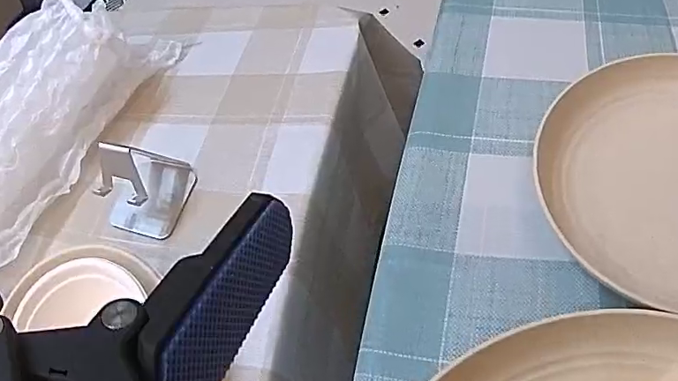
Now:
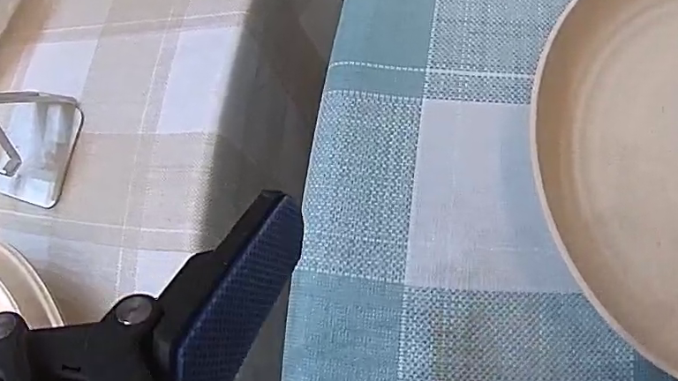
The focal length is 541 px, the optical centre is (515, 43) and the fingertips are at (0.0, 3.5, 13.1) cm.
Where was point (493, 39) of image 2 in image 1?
[514, 121]
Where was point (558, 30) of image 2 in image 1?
[551, 109]
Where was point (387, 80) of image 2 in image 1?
[448, 143]
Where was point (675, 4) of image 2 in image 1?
[634, 97]
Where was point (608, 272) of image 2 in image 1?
[593, 249]
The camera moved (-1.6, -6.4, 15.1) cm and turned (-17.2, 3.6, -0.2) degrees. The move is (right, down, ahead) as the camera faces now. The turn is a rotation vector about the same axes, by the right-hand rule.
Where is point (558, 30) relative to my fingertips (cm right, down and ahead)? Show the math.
Match in image 1: (551, 109)
Lens distortion: small
Corrected for the turn = (551, 109) rotated by (17.2, -3.6, 0.2) degrees = (517, -55)
Disparity in y = -55 - 30 = -85 px
Pixels from centre = -55 - 43 = -98 px
Depth = (focal length * move down - pixels from centre * move ahead) / disparity = (541 * (-6.4) - (-98) * 15.1) / (-85) = (-3462.4 - (-1479.8)) / (-85) = -1982.6 / (-85) = 23.3 cm
Right of the camera = (x - centre x) * depth / focal length = (558 - 515) * 23.3 / 541 = 1.9 cm
Down from the camera = (y - centre y) * depth / focal length = (30 - 43) * 23.3 / 541 = -0.6 cm
Offset = (right, down, depth) - fingertips = (1.9, -0.6, 23.3) - (0.0, 3.5, 13.1) = (1.9, -4.1, 10.2) cm
Between the fingers? no
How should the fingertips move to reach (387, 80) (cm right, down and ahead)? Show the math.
Match in image 1: (448, 143)
Lens distortion: small
Corrected for the turn = (448, 143) rotated by (17.2, -3.6, 0.2) degrees = (414, -21)
Disparity in y = -21 - 80 = -101 px
Pixels from centre = -21 - 43 = -64 px
Depth = (focal length * move down - pixels from centre * move ahead) / disparity = (541 * (-6.4) - (-64) * 15.1) / (-101) = (-3462.4 - (-966.4)) / (-101) = -2496 / (-101) = 24.7 cm
Right of the camera ~ -6.0 cm
Down from the camera ~ 1.8 cm
Offset = (right, down, depth) - fingertips = (-6.0, 1.8, 24.7) - (0.0, 3.5, 13.1) = (-6.0, -1.7, 11.6) cm
Between the fingers? no
